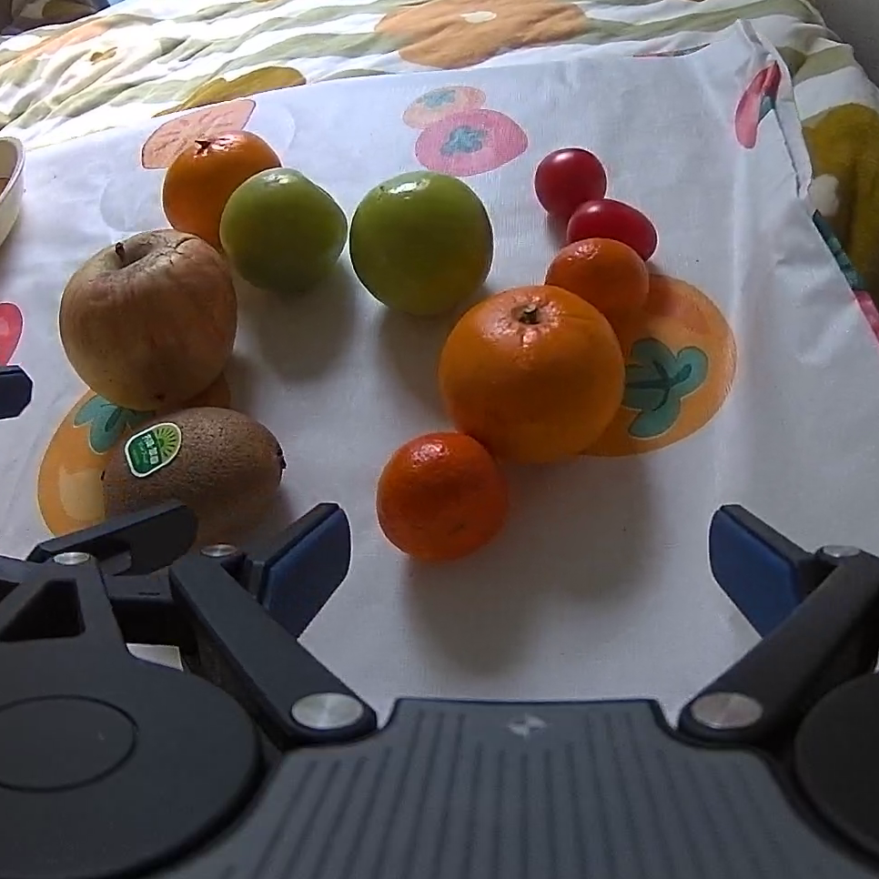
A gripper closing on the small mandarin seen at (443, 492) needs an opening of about 3.8 cm.
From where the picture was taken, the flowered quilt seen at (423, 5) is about 87.7 cm away.
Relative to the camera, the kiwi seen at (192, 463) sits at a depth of 18.7 cm.
